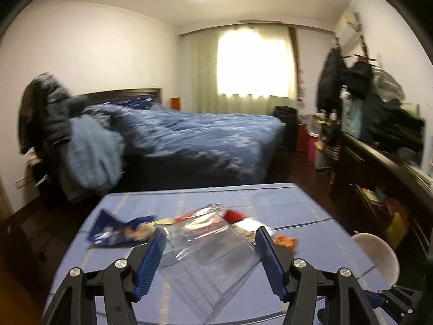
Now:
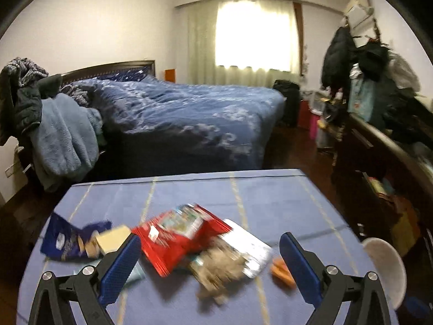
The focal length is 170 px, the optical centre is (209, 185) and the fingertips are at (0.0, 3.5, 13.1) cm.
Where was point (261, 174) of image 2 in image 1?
[263, 187]
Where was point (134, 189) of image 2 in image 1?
[166, 197]
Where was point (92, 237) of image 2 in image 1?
[138, 227]
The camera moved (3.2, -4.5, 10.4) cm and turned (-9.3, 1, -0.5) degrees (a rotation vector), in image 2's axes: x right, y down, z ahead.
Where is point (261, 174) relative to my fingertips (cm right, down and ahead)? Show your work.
In image 1: (263, 187)
Lens distortion: small
Corrected for the turn = (263, 187) rotated by (9.3, -1, 0.5) degrees = (260, 160)
Shift in y = 160 - 174 = -14 px
Pixels from centre = 160 - 185 = -25 px
Depth = (focal length * move down - pixels from centre * move ahead) / shift = (170 * (-4.5) - (-25) * 10.4) / (-14) = (-765 - (-260)) / (-14) = -505 / (-14) = 36.1 cm
Right of the camera ~ 11.6 cm
Down from the camera ~ -2.5 cm
From the fingertips = (right, down, depth) - fingertips = (11.6, -2.5, 36.1) - (0.0, 3.5, 13.1) = (11.6, -6.0, 23.0) cm
If I closed now, would that point be between the fingertips? no
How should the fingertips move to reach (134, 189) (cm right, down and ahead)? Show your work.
In image 1: (166, 197)
Lens distortion: too large to triangulate
Estimated depth ~ 31.3 cm
Right of the camera ~ -14.8 cm
Down from the camera ~ 0.7 cm
From the fingertips = (right, down, depth) - fingertips = (-14.8, 0.7, 31.3) - (0.0, 3.5, 13.1) = (-14.8, -2.8, 18.2) cm
If I closed now, would that point be between the fingertips? no
